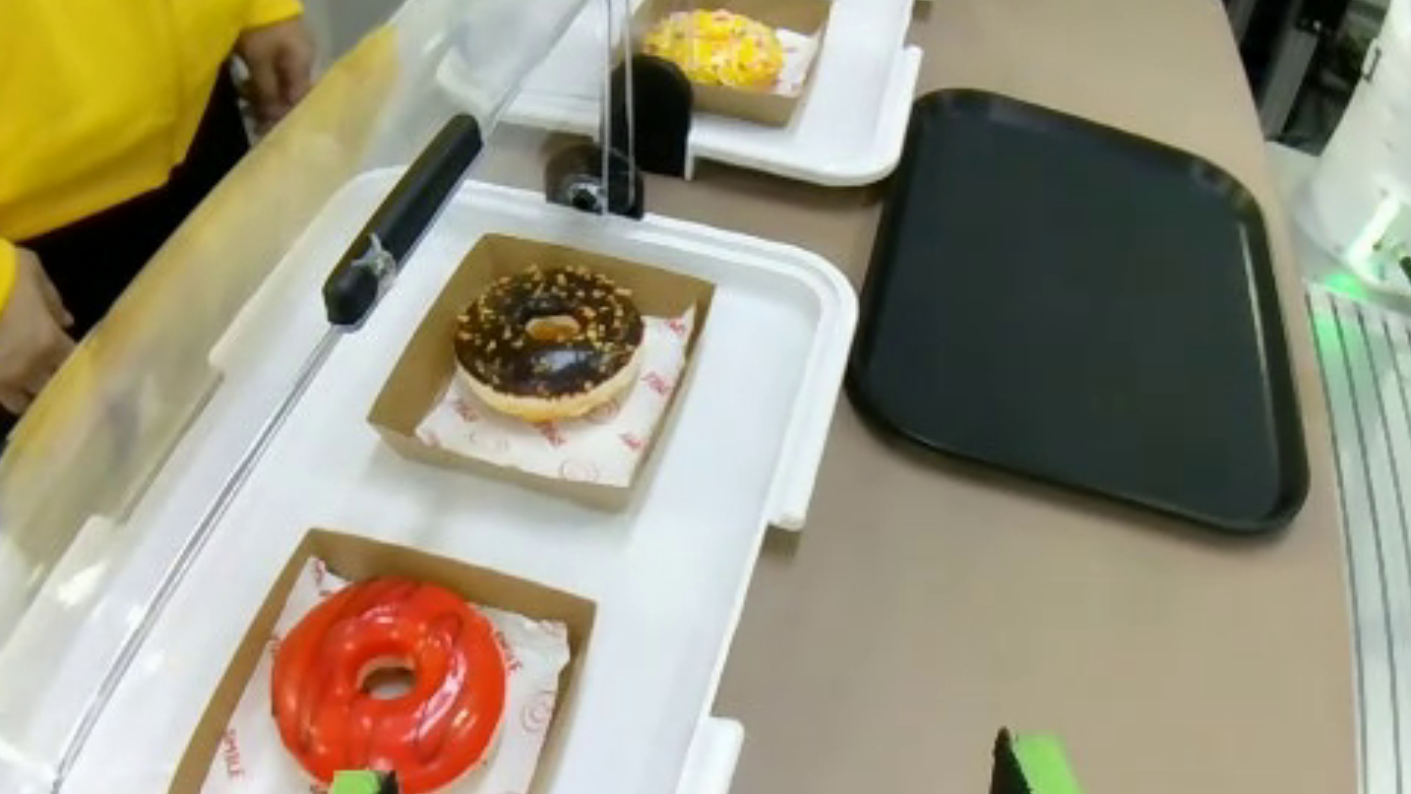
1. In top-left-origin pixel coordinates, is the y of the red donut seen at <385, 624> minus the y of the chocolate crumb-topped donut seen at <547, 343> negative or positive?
Positive.
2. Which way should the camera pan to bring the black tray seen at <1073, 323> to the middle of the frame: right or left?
Right.
